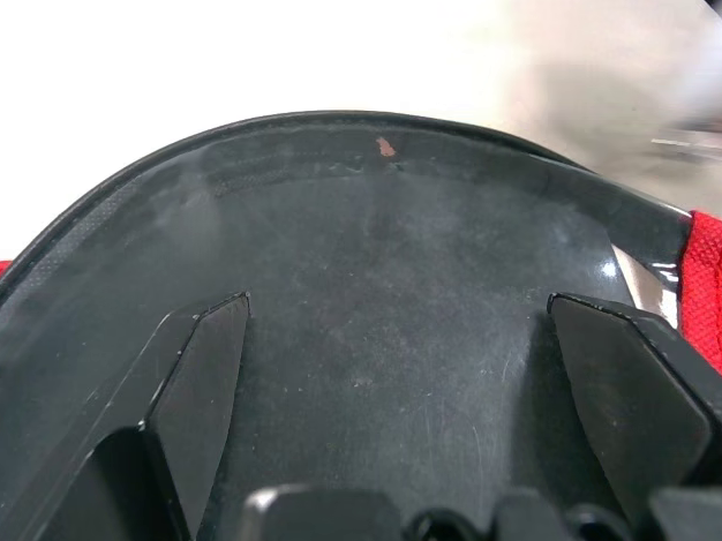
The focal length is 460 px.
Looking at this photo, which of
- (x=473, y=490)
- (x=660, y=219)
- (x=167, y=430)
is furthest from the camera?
(x=660, y=219)

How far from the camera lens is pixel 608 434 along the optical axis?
77 millimetres

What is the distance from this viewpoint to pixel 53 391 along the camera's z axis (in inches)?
3.70

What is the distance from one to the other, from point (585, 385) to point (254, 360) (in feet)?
0.221

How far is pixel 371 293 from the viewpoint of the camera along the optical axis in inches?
4.40

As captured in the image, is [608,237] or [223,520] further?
[608,237]

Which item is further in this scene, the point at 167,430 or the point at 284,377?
the point at 284,377

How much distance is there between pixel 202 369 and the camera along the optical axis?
7.3 cm

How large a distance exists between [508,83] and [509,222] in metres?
0.088

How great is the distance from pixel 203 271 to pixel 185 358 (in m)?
0.052

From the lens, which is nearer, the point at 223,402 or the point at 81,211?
the point at 223,402

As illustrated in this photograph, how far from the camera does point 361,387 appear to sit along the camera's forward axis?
0.098 meters

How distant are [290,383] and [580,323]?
0.060 m

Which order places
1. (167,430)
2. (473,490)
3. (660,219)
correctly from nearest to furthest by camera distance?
(167,430), (473,490), (660,219)

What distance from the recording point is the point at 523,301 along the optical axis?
0.111 metres

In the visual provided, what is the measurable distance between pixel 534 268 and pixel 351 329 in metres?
0.050

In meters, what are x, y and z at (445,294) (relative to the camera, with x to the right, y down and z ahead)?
(0.021, 0.006, 0.112)

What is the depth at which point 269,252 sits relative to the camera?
0.119 m

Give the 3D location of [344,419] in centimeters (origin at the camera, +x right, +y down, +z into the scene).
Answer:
(-0.3, 3.1, 9.4)

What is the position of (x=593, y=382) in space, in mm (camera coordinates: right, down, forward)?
(42, 20, 82)

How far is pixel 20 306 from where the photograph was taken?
0.104 metres

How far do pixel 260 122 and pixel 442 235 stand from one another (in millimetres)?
67

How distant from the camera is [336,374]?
9.9 cm
